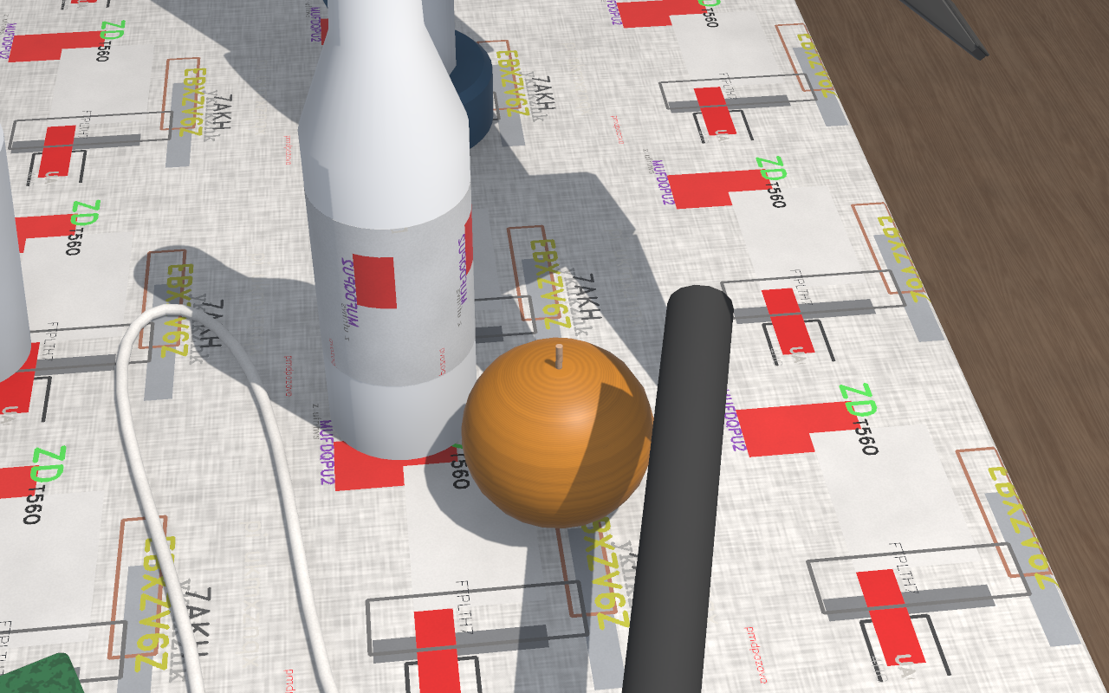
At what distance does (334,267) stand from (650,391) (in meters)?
0.155

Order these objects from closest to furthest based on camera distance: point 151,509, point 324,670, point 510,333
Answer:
point 324,670 → point 151,509 → point 510,333

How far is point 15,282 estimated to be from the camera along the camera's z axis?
0.659m

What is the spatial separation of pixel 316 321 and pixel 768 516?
216 mm

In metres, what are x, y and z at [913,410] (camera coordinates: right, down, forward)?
(0.147, 0.026, 0.670)

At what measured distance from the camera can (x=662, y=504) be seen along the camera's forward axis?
0.483 metres

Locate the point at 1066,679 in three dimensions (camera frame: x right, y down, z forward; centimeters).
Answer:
(17.8, 11.6, 57.1)

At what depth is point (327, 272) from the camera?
0.595m

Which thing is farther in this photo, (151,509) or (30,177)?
(30,177)

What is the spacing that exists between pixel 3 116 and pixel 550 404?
391 millimetres

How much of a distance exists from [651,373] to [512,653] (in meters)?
0.155

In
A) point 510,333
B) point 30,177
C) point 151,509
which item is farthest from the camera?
point 30,177

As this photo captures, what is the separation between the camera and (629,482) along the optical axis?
1.950 ft

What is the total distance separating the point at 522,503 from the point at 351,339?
0.089m

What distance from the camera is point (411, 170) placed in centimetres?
55.6

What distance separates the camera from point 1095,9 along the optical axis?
98.34 inches

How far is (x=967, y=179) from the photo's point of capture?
7.115ft

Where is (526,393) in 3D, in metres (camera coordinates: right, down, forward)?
(-0.010, 0.017, 0.583)

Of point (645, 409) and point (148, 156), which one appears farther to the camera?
point (148, 156)

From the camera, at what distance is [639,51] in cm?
87.3

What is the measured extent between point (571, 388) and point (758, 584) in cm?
10.1

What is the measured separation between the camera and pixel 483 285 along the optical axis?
0.727m

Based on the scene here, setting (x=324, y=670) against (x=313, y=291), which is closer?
(x=324, y=670)
